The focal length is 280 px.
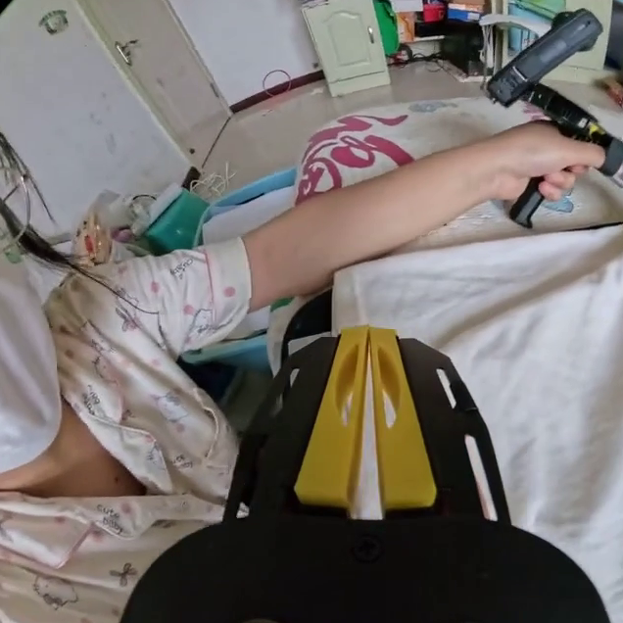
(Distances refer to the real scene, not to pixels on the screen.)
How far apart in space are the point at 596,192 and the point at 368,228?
0.463m

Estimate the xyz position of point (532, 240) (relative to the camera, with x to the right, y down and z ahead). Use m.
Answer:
(0.284, -0.102, 0.280)

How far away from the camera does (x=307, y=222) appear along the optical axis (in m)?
0.393

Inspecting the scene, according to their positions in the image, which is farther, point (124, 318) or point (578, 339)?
point (124, 318)

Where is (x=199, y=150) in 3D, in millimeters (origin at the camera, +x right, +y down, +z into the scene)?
(-1773, -2409, 3700)

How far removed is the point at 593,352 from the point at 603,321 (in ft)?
0.145

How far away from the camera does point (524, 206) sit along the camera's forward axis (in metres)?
0.314

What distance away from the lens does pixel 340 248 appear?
0.388 meters

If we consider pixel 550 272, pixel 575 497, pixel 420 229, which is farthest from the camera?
pixel 420 229

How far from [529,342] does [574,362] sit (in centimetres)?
5.6

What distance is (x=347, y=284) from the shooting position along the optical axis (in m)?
0.359

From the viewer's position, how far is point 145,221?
1.941 m

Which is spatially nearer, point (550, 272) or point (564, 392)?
point (564, 392)

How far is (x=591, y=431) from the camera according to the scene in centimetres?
15.1

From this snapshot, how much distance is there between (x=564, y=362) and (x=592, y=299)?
0.096 m

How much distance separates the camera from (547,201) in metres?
0.338

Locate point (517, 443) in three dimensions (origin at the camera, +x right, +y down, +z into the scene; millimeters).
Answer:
(182, 118, 183)

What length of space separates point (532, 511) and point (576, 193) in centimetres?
52.8

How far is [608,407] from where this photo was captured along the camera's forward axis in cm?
15.1

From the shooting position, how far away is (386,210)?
13.83 inches

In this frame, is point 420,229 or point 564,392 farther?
point 420,229

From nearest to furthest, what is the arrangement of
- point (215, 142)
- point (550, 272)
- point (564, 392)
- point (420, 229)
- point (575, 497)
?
point (575, 497)
point (564, 392)
point (550, 272)
point (420, 229)
point (215, 142)

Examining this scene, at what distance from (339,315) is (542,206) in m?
0.391
